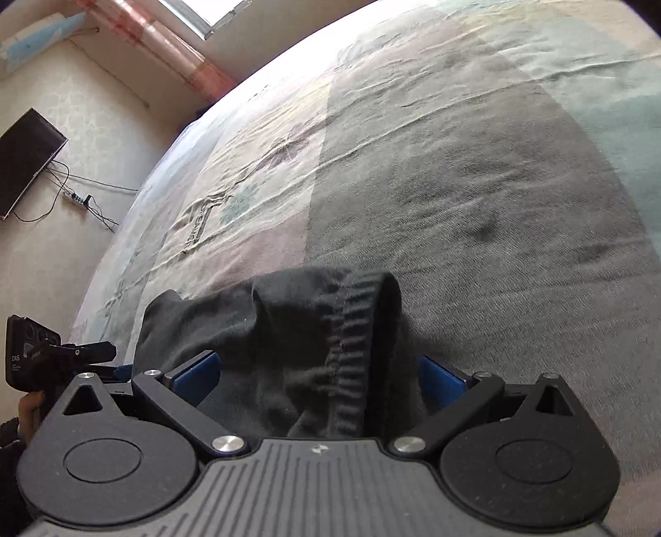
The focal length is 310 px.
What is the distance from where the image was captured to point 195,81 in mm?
1986

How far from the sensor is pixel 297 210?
29.3 centimetres

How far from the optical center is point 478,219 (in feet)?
0.548

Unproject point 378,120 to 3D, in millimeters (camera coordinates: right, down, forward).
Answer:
(61, -175, 291)

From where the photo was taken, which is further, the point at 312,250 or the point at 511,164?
the point at 312,250

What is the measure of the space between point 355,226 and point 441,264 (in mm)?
80

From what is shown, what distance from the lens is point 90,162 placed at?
62.06 inches

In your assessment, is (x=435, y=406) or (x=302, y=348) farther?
(x=302, y=348)

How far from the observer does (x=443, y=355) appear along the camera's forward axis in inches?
5.68

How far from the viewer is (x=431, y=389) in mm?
113

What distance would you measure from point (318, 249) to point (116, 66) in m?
2.938

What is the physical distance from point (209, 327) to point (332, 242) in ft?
0.387

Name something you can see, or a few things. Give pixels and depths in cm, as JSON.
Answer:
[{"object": "ribbed waistband", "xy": [351, 343], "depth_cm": 12.6}]

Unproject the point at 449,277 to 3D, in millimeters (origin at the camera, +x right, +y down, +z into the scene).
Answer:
(72, -4, 163)

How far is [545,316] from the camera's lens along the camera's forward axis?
11.9 centimetres

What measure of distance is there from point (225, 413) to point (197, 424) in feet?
0.439

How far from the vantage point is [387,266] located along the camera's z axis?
0.193 meters
